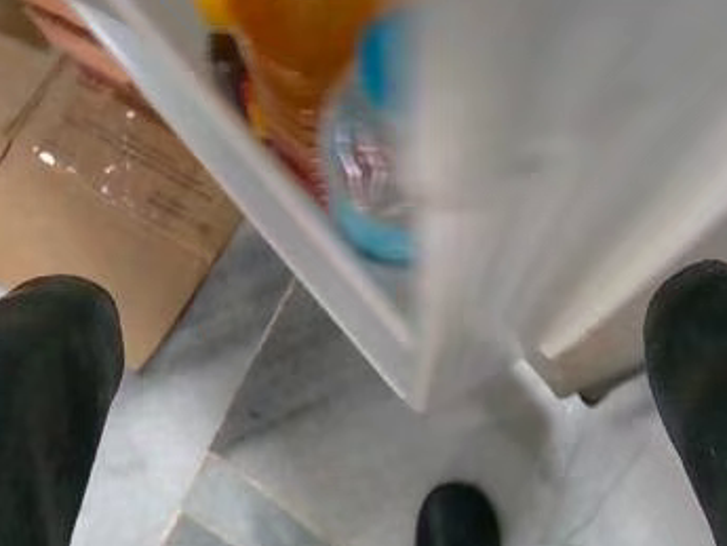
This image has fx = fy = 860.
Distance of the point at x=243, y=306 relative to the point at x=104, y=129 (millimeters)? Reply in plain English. The distance separating the point at x=104, y=129 and the point at x=243, y=306 is roughly 217 millimeters.
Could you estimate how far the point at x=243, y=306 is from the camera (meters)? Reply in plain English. Looking through the camera, the point at x=243, y=306 is about 0.738 meters away.
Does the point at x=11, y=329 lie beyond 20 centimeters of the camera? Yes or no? No
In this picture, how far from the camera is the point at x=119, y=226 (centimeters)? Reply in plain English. Relative to the camera, the point at x=119, y=226 sits at a depth of 76.3 centimeters.
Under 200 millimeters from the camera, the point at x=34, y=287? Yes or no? Yes
